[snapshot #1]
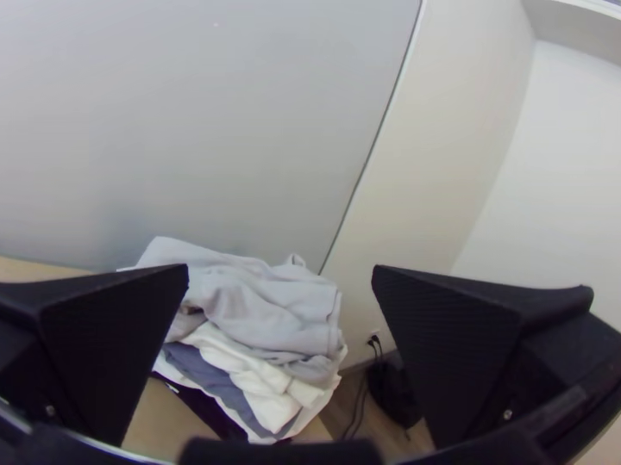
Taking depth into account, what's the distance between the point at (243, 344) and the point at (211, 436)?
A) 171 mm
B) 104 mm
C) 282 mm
A)
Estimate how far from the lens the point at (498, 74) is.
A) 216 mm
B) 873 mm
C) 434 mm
B)
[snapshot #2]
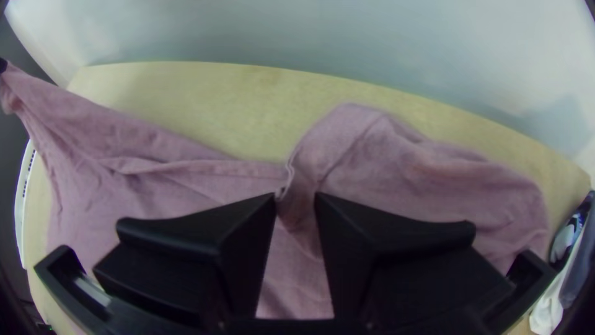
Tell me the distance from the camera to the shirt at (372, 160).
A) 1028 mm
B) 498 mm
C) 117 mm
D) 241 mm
C)
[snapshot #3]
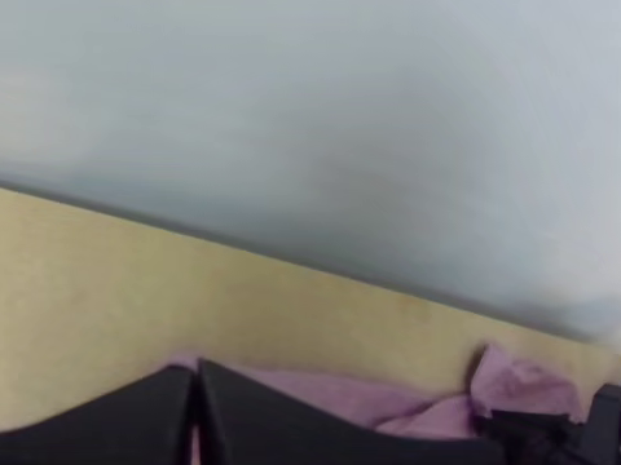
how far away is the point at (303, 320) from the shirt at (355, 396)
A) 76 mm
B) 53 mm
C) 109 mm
A)
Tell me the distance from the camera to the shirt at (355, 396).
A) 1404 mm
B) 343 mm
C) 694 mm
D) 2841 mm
B)
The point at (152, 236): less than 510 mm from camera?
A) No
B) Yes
B)
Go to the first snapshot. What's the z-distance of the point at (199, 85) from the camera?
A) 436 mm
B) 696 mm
A)
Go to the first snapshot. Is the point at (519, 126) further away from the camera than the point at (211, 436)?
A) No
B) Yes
B)
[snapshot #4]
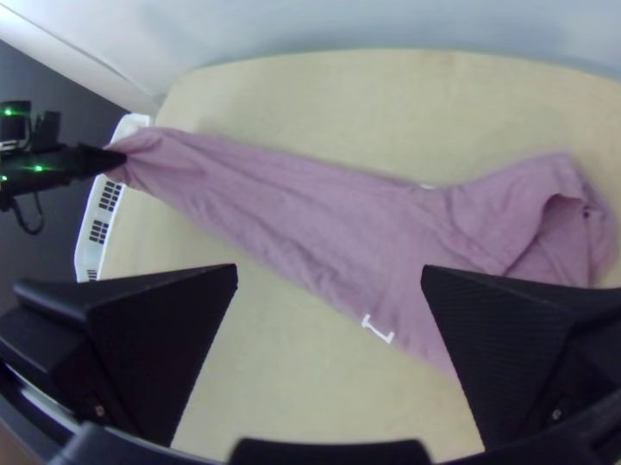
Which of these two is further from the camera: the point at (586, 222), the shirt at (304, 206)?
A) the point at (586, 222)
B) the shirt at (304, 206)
B)
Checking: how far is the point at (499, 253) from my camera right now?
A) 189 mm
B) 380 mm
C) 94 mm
A)
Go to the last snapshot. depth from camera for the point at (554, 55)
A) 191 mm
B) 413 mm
A)
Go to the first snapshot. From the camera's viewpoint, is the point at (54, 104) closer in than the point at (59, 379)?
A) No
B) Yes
A)
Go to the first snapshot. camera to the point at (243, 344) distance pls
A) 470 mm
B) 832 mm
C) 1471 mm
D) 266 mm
D)
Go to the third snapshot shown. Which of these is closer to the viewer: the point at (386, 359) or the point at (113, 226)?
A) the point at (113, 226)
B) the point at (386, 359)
A)
